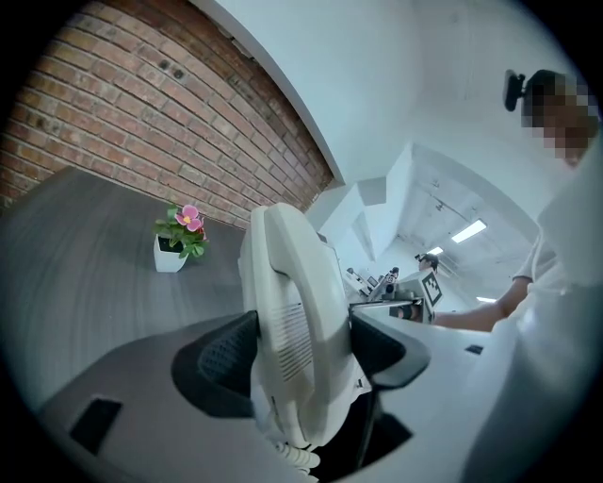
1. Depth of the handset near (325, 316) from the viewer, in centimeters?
~7.2 cm.
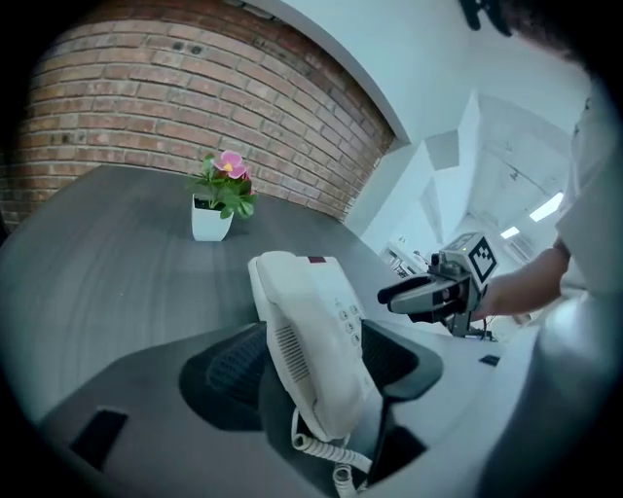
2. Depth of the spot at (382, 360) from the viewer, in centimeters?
~6.1 cm.
